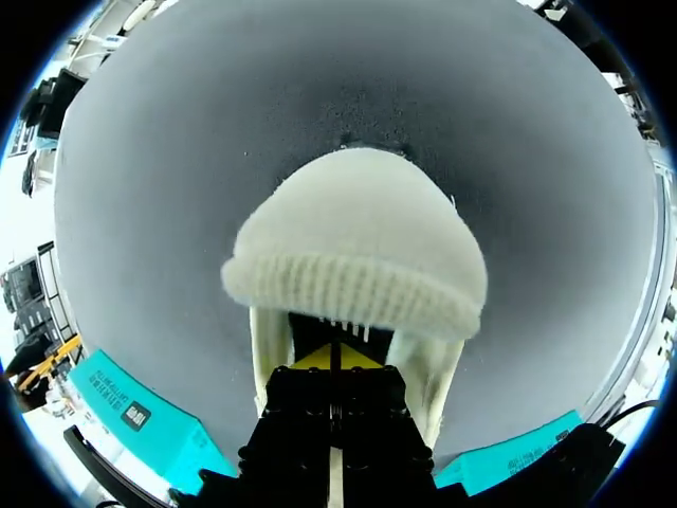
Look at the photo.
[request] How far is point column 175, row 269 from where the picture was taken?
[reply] Around 16.5 centimeters.
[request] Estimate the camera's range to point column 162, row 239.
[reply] Around 15.9 centimeters.
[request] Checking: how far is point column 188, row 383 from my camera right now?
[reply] Around 21.3 centimeters.
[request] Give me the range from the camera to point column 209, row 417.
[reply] Around 23.3 centimeters.
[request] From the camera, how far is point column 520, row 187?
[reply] Around 11.8 centimeters.
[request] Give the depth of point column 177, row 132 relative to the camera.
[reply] Around 13.2 centimeters.
